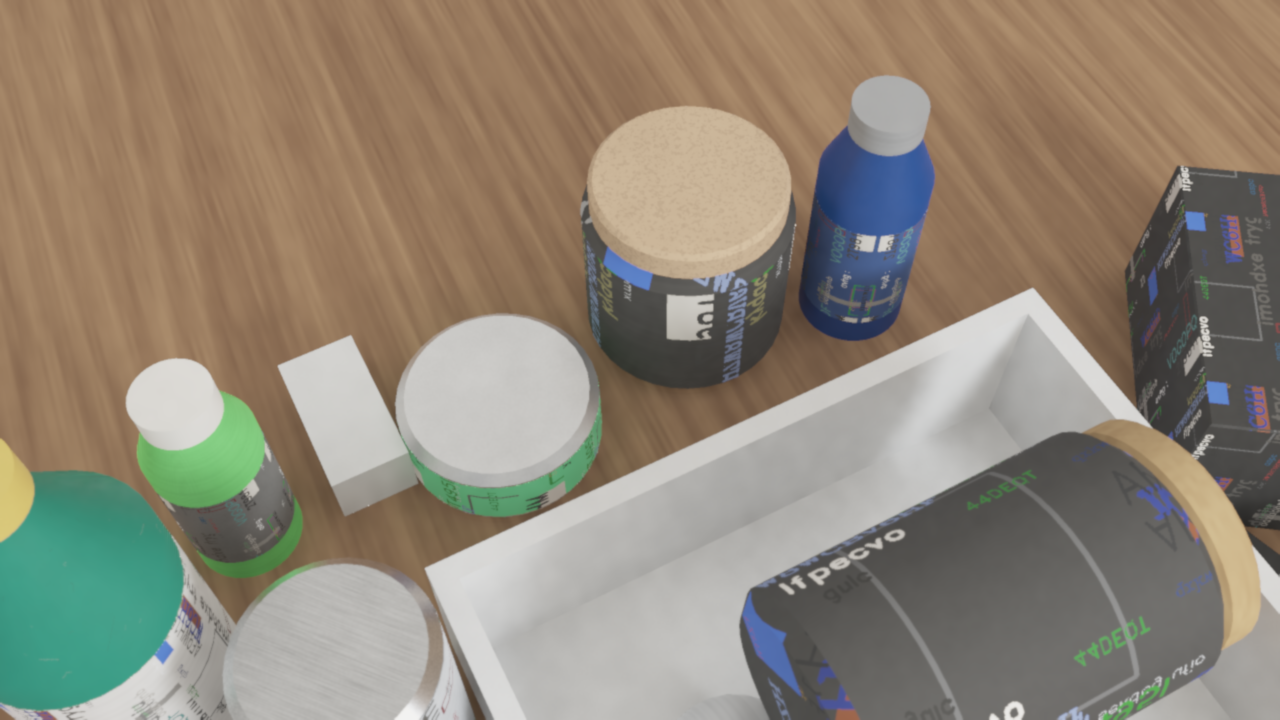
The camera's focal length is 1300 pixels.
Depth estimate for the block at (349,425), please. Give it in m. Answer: It's 0.541m away.
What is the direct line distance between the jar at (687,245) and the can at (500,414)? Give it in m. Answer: Roughly 0.105m.
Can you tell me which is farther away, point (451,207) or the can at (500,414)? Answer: Point (451,207) is further away.
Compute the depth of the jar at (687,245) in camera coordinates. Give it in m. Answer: It's 0.505m away.
